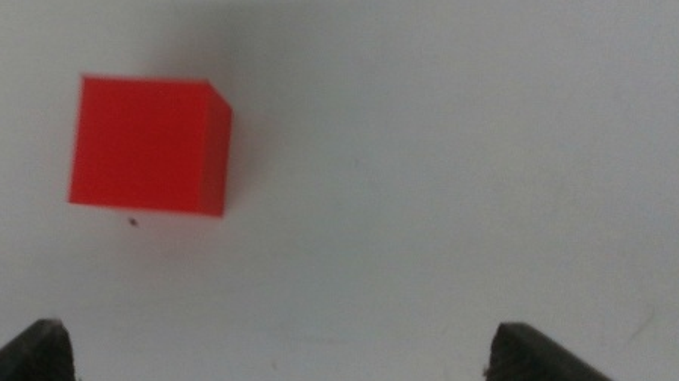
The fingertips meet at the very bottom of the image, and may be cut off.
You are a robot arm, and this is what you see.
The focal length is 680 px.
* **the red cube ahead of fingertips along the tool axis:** 5.8 in.
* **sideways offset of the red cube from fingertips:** 1.6 in left.
